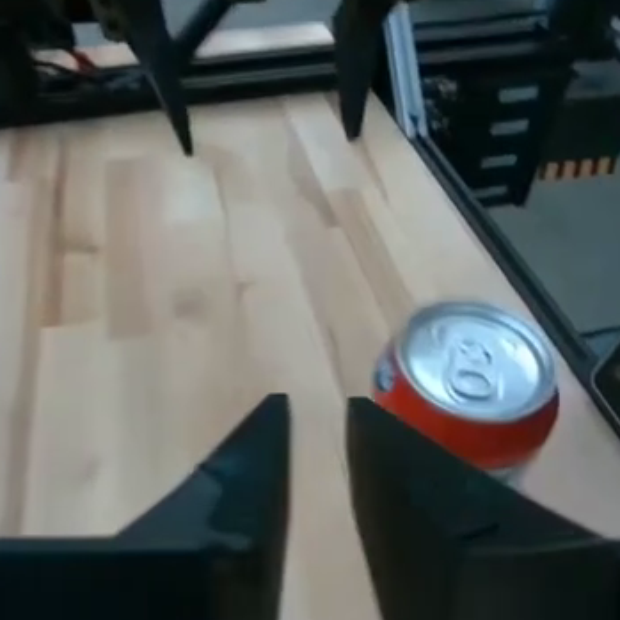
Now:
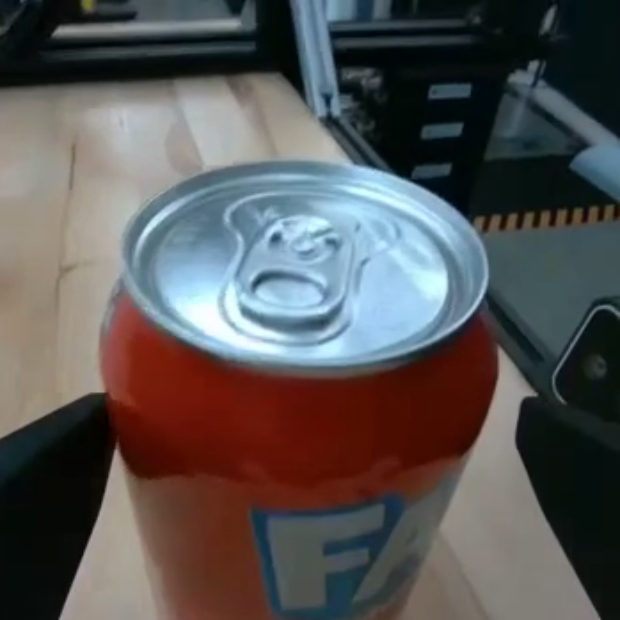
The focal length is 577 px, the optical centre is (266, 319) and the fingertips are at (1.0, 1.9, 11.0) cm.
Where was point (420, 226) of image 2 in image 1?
[525, 340]
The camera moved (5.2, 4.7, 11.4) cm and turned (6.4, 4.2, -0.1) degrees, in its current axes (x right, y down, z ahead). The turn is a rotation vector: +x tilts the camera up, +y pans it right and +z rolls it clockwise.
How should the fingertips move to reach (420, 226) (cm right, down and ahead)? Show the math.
Match in image 1: (525, 340)
Lens distortion: small
Corrected for the turn = (525, 340) rotated by (-6.4, -4.2, 0.1) degrees = (478, 404)
Disparity in y = 404 - 226 = 178 px
Pixels from centre = 404 - 319 = 85 px
Depth = (focal length × move down - pixels from centre × move ahead) / disparity = (577 × 4.7 - 85 × 11.4) / 178 = (2711.9 - 969) / 178 = 1742.9 / 178 = 9.8 cm
Right of the camera = (x - centre x) × depth / focal length = (420 - 266) × 9.8 / 577 = 2.6 cm
Down from the camera = (y - centre y) × depth / focal length = (226 - 319) × 9.8 / 577 = -1.6 cm
From the fingertips = (right, down, depth) - fingertips = (2.6, -1.6, 9.8) - (1.0, 1.9, 11.0) = (1.6, -3.5, -1.2) cm
Between the fingers? no
